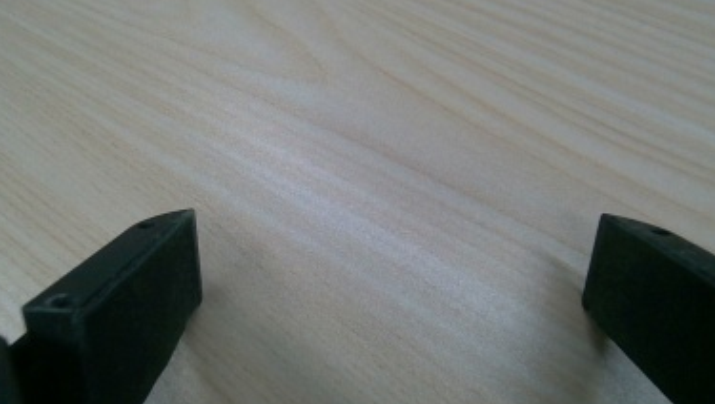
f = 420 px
* **the spot at pixel column 515, row 31 or the light wood grain near column 376, row 159 in front:** The light wood grain near column 376, row 159.
* **lens-to-spot at pixel column 315, row 265 distance:** 10 cm.
* **distance from the spot at pixel column 315, row 265 to the light wood grain near column 376, row 159:** 3 cm.
* **the spot at pixel column 145, row 86 observed depth:** 13 cm.
* **line length the spot at pixel column 82, row 138 to the spot at pixel column 429, row 225:** 10 cm.
